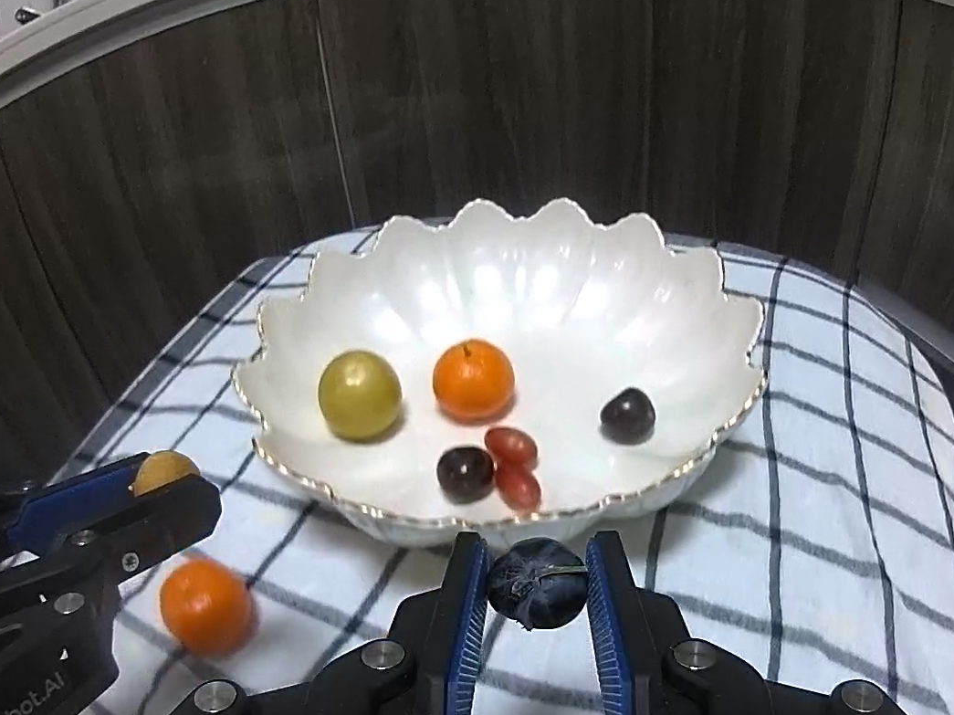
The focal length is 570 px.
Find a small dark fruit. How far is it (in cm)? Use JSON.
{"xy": [626, 415], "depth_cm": 28.9}
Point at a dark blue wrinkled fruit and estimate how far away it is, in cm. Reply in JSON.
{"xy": [539, 581], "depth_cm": 11.1}
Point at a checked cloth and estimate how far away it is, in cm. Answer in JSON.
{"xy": [813, 552], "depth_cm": 24.0}
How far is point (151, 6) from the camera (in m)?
0.369
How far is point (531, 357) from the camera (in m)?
0.361
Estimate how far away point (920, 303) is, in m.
0.462
